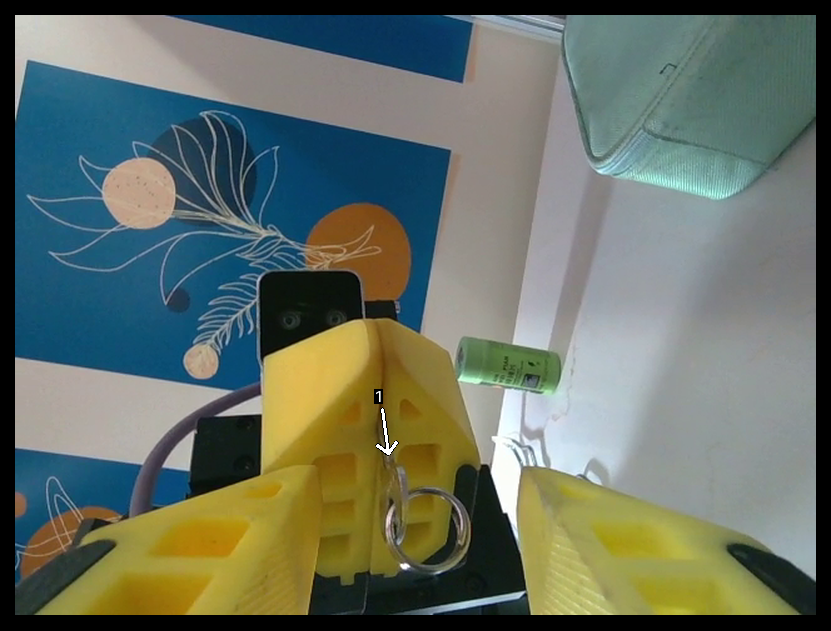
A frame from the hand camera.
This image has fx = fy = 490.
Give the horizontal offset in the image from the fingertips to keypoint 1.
Left: 7 mm
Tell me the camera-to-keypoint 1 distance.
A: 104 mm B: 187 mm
A
